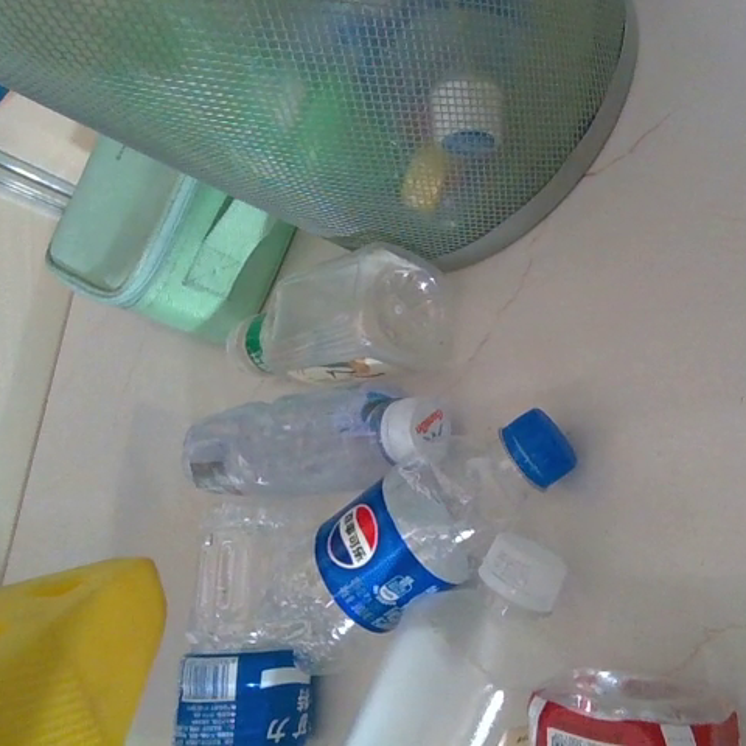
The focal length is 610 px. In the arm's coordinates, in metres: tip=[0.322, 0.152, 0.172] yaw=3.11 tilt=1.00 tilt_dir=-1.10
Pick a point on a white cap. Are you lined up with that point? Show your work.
White cap: at (518, 568)
Where the gripper would land if it went straight down: (734, 600)
Offset right in the image ≈ -0.063 m
Offset up in the image ≈ 0.010 m
Image right, in the arm's axes = (cos(yaw), sin(yaw)) = (cos(3.11), sin(3.11)) = (-1.000, 0.032)
Image up, in the arm's axes = (-sin(yaw), cos(yaw)) = (-0.032, -1.000)
Move = offset right * image right + offset up * image up = -0.063 * (-1.000, 0.032) + 0.010 * (-0.032, -1.000) = (0.063, -0.012) m
Target = tip + move = (0.322, 0.152) + (0.063, -0.012) = (0.385, 0.140) m
Length of the move = sqrt(0.063^2 + (-0.012)^2) = 0.064 m
Lined up (within 0.02 m)? 0.064 >= 0.02, so no
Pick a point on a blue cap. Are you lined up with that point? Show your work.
Blue cap: at (540, 449)
Where the gripper would land if it went straight down: (734, 600)
Offset right in the image ≈ -0.058 m
Offset up in the image ≈ 0.055 m
Image right, in the arm's axes = (cos(yaw), sin(yaw)) = (cos(3.11), sin(3.11)) = (-1.000, 0.032)
Image up, in the arm's axes = (-sin(yaw), cos(yaw)) = (-0.032, -1.000)
Move = offset right * image right + offset up * image up = -0.058 * (-1.000, 0.032) + 0.055 * (-0.032, -1.000) = (0.056, -0.057) m
Target = tip + move = (0.322, 0.152) + (0.056, -0.057) = (0.378, 0.095) m
Length of the move = sqrt(0.056^2 + (-0.057)^2) = 0.080 m
Lined up (within 0.02 m)? 0.080 >= 0.02, so no
